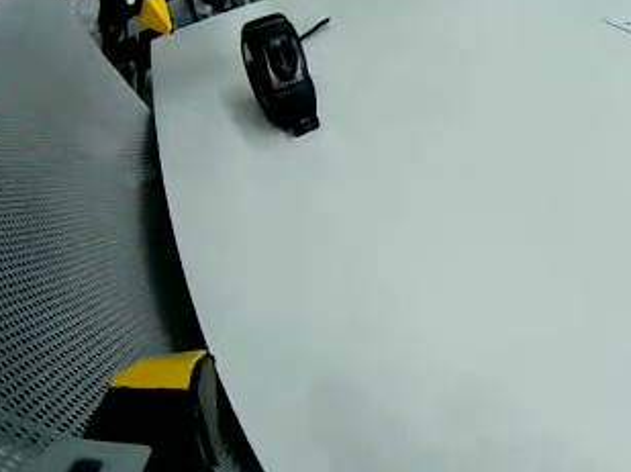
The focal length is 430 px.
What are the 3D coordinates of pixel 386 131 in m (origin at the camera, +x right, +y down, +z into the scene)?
(0.058, -0.085, 0.346)

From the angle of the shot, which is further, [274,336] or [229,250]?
[229,250]

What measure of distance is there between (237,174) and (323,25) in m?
0.316

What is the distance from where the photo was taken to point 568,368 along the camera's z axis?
0.183m

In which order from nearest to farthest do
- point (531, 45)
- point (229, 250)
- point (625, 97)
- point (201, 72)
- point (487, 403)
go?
point (487, 403), point (229, 250), point (625, 97), point (531, 45), point (201, 72)

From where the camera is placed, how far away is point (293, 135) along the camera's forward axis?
36.8 centimetres

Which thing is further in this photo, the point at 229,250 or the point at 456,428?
the point at 229,250

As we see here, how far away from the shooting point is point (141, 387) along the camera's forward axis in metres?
0.102

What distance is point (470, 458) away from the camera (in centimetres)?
17.0

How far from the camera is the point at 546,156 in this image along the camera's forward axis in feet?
0.948

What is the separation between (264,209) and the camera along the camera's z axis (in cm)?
31.0

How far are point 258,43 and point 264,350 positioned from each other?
9.57 inches

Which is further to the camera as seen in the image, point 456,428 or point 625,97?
point 625,97

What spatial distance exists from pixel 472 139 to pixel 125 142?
31.7 centimetres

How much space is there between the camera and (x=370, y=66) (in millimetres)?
435

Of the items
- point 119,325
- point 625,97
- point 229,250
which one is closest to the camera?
point 119,325

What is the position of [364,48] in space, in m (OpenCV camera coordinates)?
(0.050, -0.217, 0.472)

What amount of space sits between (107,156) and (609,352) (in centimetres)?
38.5

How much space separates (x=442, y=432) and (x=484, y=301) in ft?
0.257

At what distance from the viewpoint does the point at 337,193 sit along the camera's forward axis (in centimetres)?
30.6

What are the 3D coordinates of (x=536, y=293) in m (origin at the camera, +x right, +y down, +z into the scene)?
(0.119, 0.035, 0.217)

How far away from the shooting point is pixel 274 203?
0.313 metres

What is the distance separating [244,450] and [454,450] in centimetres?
10.3
